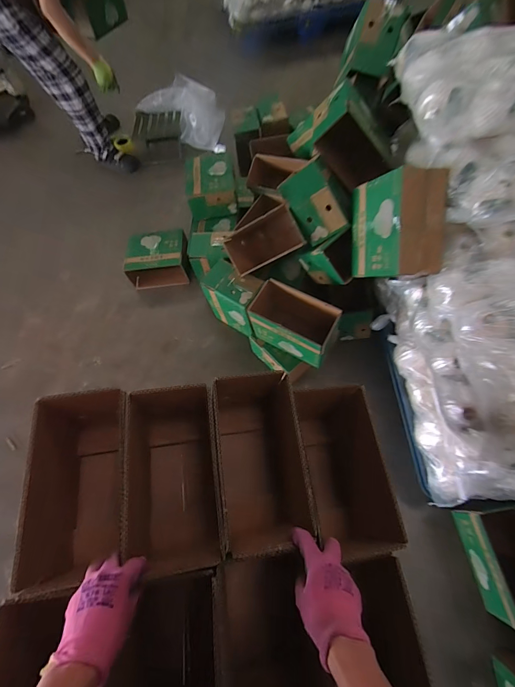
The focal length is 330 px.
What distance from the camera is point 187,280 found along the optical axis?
156.3 centimetres

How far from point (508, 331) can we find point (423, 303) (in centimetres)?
23.1

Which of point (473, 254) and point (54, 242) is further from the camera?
point (54, 242)

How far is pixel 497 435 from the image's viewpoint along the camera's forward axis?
27.43 inches

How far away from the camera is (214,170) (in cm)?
151.3

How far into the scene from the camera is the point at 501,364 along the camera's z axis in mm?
724

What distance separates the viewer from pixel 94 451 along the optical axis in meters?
0.718

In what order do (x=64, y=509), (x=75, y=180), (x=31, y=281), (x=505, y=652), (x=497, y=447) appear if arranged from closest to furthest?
(x=64, y=509) < (x=497, y=447) < (x=505, y=652) < (x=31, y=281) < (x=75, y=180)

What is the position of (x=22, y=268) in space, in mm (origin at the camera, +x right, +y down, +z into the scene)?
(-1220, -390, 1728)

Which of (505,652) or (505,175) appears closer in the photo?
(505,175)

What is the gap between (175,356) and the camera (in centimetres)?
145.3

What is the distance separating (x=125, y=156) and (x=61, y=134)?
512 millimetres

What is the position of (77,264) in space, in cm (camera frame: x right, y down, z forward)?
(-93.5, -41.2, 173.0)

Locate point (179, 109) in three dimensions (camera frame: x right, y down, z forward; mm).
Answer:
(-442, -1330, 1893)

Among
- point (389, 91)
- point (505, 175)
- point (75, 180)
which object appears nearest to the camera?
point (505, 175)

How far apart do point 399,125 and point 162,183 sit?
129.2cm

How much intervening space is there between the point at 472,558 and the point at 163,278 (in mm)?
1559

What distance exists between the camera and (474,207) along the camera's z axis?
83.6cm

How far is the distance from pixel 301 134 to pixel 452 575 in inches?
69.84

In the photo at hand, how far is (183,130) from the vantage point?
1.894m

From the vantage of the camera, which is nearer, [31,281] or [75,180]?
[31,281]

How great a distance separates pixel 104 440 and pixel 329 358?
938mm

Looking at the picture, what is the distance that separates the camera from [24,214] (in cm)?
199.0
